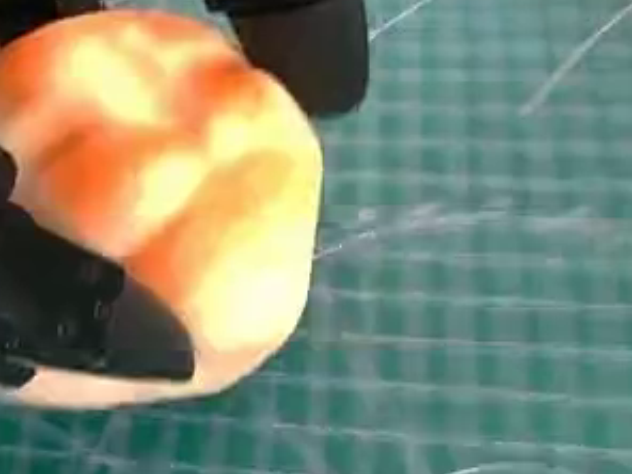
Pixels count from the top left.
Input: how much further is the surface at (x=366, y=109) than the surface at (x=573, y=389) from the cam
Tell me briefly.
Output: 3 cm more distance.
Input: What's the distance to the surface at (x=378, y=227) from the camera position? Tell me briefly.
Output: About 20 cm from the camera.
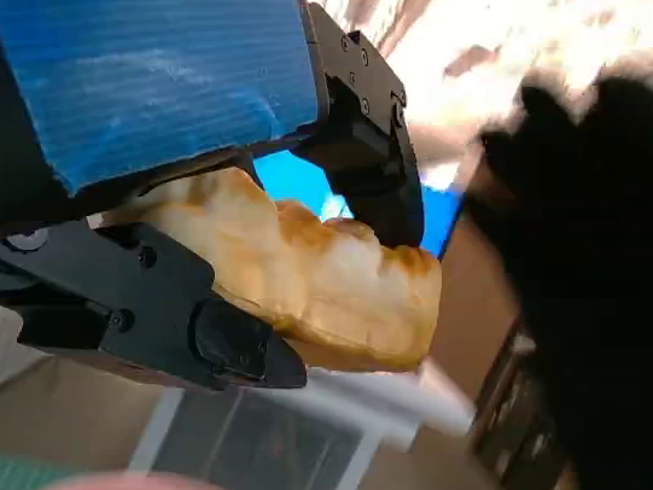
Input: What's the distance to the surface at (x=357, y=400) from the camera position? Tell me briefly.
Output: About 103 cm from the camera.
